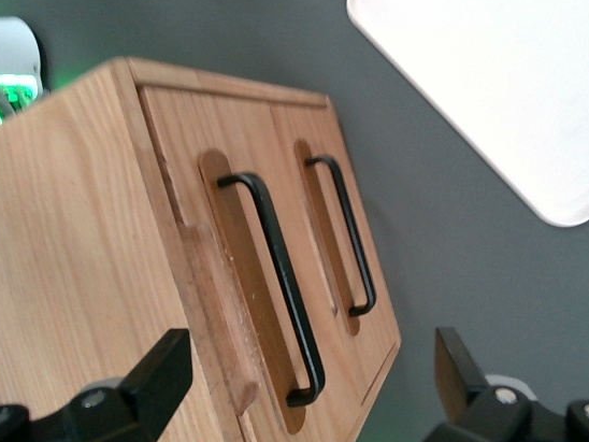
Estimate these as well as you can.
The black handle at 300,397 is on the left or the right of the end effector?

Pretty sure it's left.

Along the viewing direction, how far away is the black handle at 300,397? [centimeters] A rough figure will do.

Depth: 29 cm.

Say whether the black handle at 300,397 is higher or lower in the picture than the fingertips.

In the picture, the black handle at 300,397 appears lower than the fingertips.

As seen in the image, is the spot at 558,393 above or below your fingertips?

The spot at 558,393 appears below the fingertips in the image.

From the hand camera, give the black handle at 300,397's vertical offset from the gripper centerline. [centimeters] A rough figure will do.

Jog 11 cm down.

